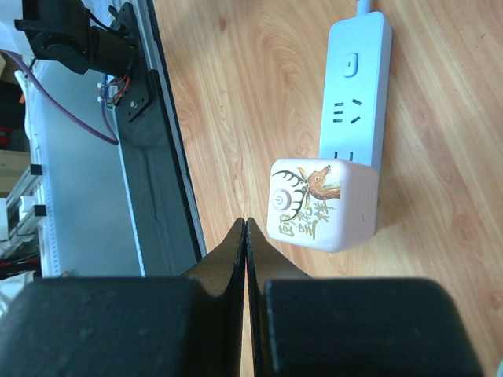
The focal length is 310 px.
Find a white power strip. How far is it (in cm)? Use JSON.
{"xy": [358, 54], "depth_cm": 22.9}
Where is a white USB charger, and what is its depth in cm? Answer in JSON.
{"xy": [322, 196], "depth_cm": 18.3}
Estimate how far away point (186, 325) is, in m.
0.03
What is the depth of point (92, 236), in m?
0.57
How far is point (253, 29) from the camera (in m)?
0.34
